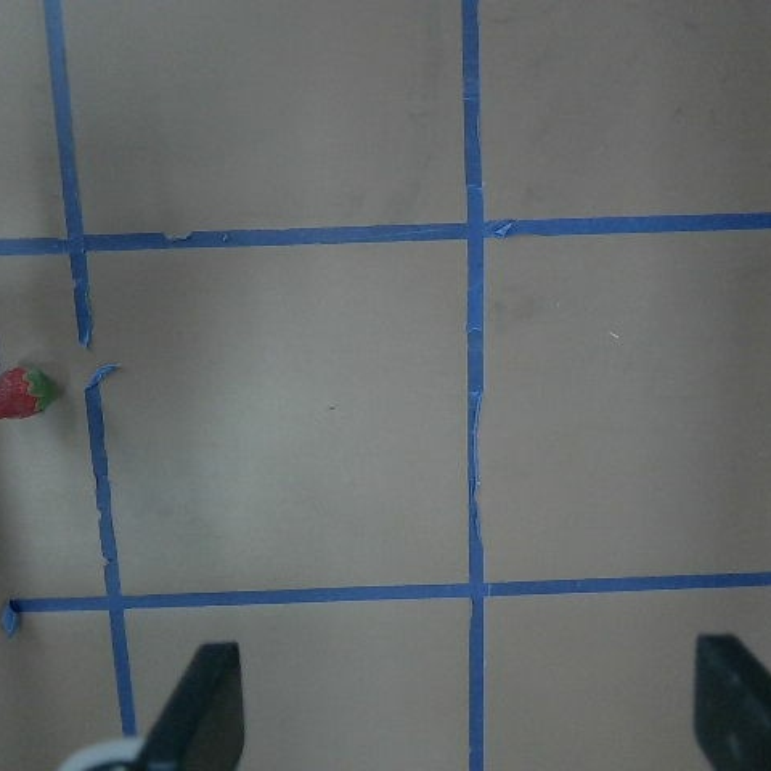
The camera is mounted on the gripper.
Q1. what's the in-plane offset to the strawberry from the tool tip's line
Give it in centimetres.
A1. 24.5 centimetres left, then 2.5 centimetres up.

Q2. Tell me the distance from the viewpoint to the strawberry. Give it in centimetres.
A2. 44.5 centimetres.

